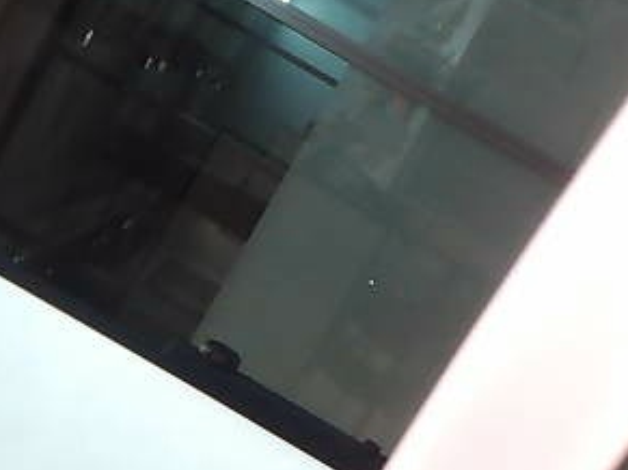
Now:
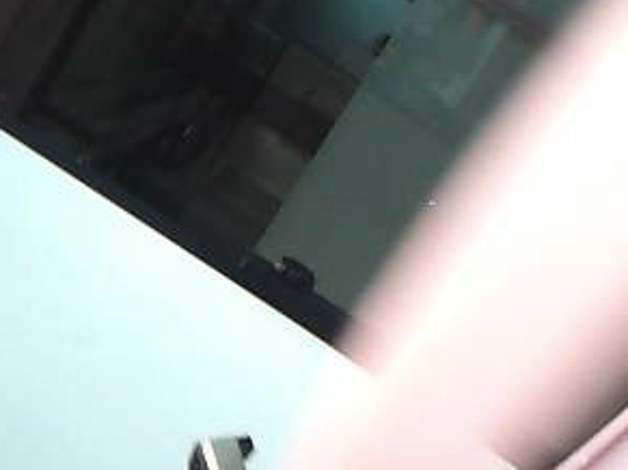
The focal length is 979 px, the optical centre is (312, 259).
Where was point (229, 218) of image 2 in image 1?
[169, 309]
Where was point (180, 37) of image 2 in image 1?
[112, 133]
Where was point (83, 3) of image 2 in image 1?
[13, 104]
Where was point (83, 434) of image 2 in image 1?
out of view
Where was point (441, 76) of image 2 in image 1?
[369, 158]
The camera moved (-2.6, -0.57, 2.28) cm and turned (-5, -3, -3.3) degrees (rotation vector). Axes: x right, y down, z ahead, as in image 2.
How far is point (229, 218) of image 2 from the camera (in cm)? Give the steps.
In image 1: (169, 309)
Lens distortion: small
Corrected for the turn = (169, 309) rotated by (5, 3, 3.3) degrees = (221, 217)
Parallax in x = 221 - 229 = -8 px, too small to triangulate
Depth ~ 302.5 cm
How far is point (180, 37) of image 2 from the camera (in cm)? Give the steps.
In image 1: (112, 133)
Lens distortion: small
Corrected for the turn = (112, 133) rotated by (5, 3, 3.3) degrees = (172, 37)
Parallax in x = 172 - 180 = -8 px, too small to triangulate
Depth ~ 296.6 cm
